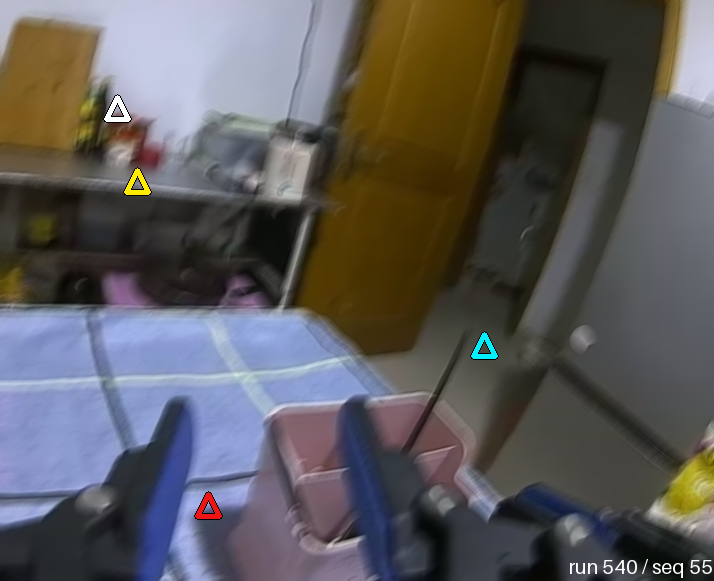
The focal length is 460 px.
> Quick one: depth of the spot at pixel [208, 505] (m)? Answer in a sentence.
It's roughly 0.35 m from the lens.
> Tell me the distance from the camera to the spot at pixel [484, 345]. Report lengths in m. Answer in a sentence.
It's about 2.83 m away.
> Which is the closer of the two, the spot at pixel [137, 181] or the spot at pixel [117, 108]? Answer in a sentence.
The spot at pixel [137, 181] is the nearer one.
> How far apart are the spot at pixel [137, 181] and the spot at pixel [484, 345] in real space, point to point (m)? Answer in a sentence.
That's roughly 2.29 m.
